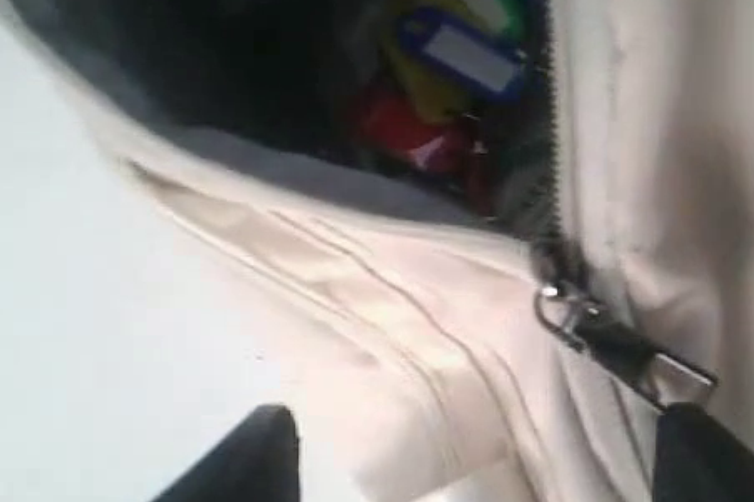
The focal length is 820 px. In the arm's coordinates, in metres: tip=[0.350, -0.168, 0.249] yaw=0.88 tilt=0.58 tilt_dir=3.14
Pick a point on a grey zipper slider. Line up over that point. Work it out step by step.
Grey zipper slider: pixel (584, 324)
Going straight down, the gripper lands at: (685, 365)
Gap right in the image ≈ 0.008 m (measured in the arm's xy plane; from this camera angle, the point appears left of the landing spot)
Gap up in the image ≈ 0.020 m
Image right, in the arm's axes = (cos(yaw), sin(yaw)) = (cos(0.88), sin(0.88)) = (0.637, 0.771)
Image up, in the arm's axes = (-sin(yaw), cos(yaw)) = (-0.771, 0.637)
Move = gap right · image right + gap up · image up = 0.008 · (0.637, 0.771) + 0.020 · (-0.771, 0.637) = (-0.010, 0.019) m
Target = tip + move = (0.350, -0.168) + (-0.010, 0.019) = (0.340, -0.149) m
Distance to move = √((-0.010)² + 0.019²) = 0.021 m
Lined up already (within 0.02 m)? 0.021 ≥ 0.02, so no
